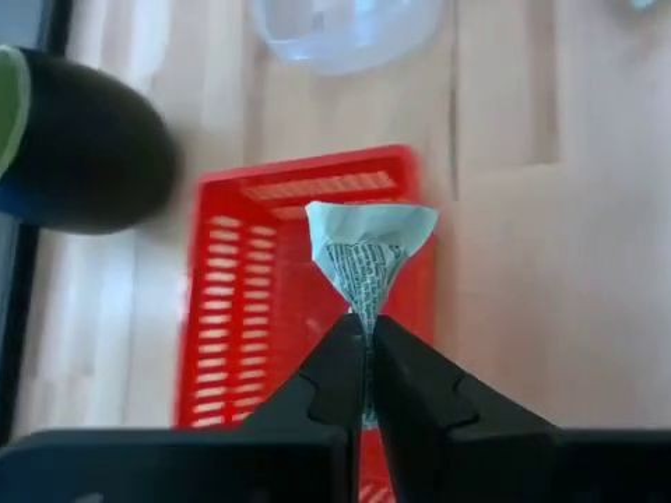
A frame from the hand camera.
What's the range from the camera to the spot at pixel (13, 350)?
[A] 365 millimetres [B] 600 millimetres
A
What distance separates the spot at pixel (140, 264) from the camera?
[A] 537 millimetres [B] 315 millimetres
B
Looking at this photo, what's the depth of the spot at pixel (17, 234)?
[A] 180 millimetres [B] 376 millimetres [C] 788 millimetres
B
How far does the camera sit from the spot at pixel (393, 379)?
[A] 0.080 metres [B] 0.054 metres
A
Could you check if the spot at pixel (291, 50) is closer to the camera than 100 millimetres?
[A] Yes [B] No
B
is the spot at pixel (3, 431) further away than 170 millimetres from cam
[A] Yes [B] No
A
